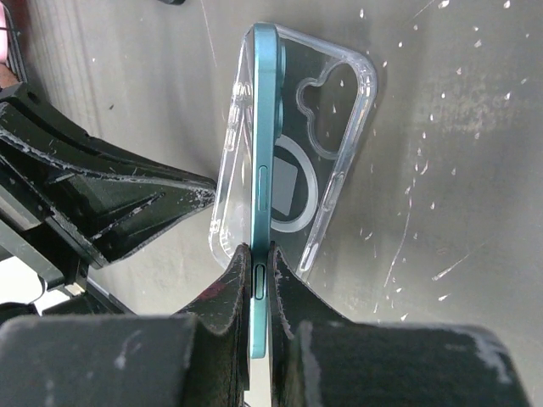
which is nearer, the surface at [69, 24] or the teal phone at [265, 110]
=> teal phone at [265, 110]
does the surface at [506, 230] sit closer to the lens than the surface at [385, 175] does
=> yes
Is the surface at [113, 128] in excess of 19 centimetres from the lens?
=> yes
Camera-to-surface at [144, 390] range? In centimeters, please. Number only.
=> 3.0
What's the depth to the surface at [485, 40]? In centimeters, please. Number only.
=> 10.7
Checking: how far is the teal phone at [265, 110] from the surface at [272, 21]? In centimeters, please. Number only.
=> 7.7
